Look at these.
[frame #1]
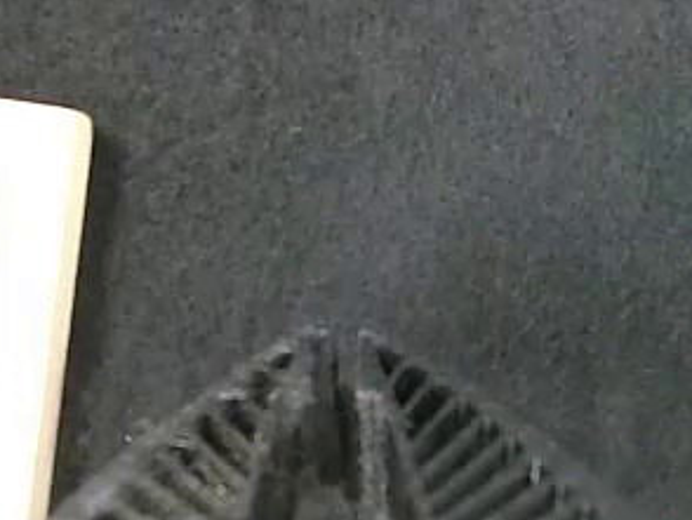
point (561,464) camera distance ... 10.3 cm
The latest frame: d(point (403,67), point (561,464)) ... 7.0 cm
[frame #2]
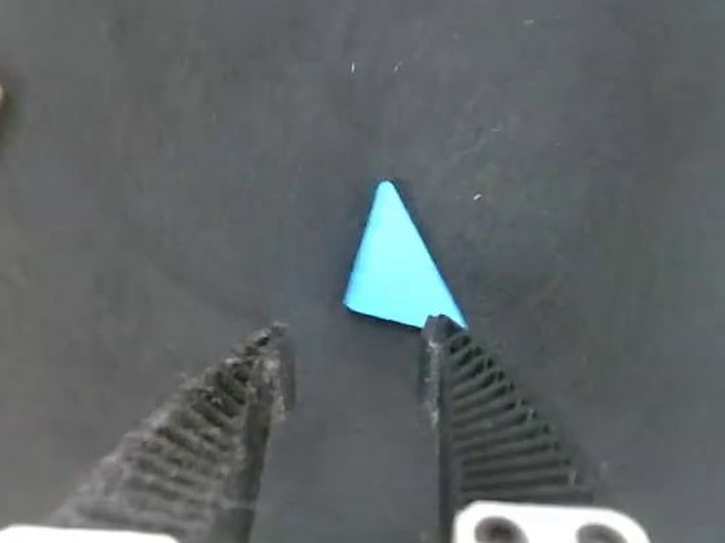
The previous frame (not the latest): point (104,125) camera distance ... 15.3 cm
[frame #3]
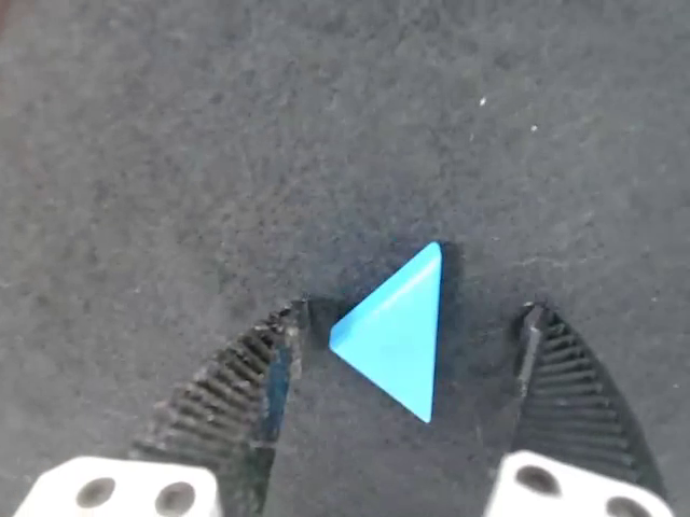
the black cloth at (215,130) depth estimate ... 10.3 cm
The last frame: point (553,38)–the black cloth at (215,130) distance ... 6.8 cm
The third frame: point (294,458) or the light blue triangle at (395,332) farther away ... Point (294,458)
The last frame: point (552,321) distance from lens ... 11.4 cm
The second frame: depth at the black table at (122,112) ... 14.2 cm
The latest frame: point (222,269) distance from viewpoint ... 11.9 cm
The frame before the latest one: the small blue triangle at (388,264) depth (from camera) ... 15.7 cm
